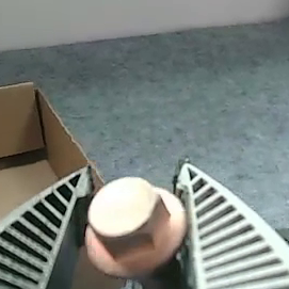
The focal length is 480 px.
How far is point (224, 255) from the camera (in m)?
0.093
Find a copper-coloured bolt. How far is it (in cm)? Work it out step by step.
Location: (128, 221)
Edges: (88, 208), (175, 251)
Span in the image = sqrt((175 - 88)**2 + (251 - 208)**2) = 97 px
Physical span ~ 2.2 cm
Depth = focal length * physical span / span in the image = 480 * 2.2 / 97 = 10.9 cm
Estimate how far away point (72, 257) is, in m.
0.111
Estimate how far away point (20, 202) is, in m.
0.321
